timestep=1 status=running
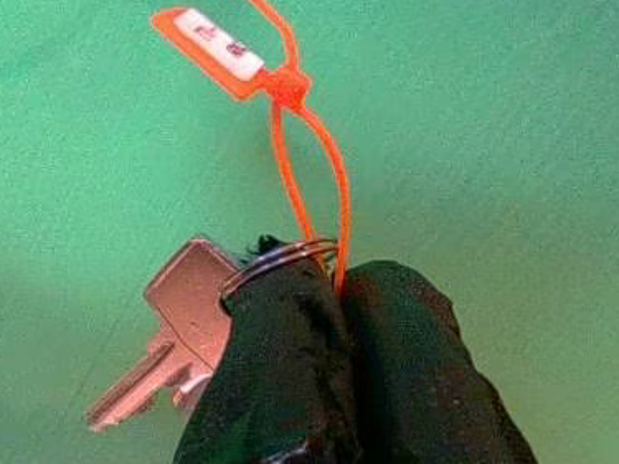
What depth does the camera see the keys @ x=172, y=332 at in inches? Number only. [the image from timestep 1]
5

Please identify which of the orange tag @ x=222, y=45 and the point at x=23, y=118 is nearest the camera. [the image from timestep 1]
orange tag @ x=222, y=45

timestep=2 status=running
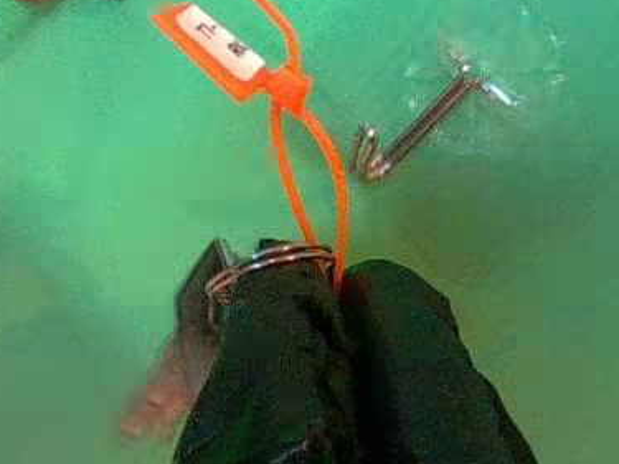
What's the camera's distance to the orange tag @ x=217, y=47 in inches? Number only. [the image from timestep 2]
4

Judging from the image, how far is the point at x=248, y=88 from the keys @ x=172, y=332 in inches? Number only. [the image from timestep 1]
2

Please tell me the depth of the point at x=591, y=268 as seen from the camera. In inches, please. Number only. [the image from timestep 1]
5

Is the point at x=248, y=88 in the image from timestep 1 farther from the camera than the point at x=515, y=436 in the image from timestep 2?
Yes.

